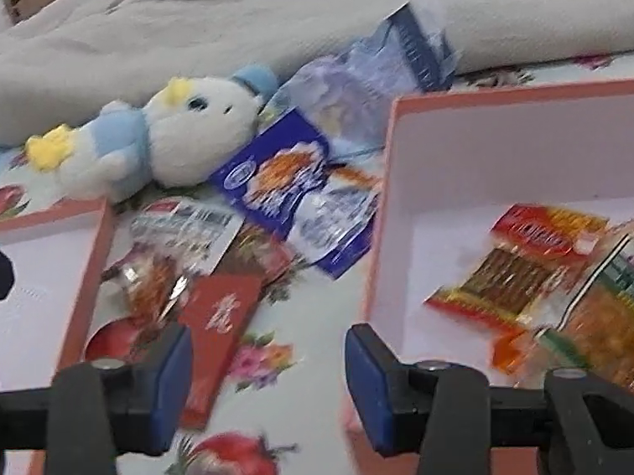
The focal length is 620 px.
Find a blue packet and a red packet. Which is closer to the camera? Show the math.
Blue packet: pixel (288, 183), depth: about 59.3 cm
Red packet: pixel (222, 301), depth: about 50.1 cm
Comparison: 50.1 < 59.3
Answer: red packet
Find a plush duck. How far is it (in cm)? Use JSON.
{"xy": [171, 141], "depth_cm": 62.1}
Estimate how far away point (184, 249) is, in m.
0.562
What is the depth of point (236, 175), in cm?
61.7
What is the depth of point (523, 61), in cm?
68.1
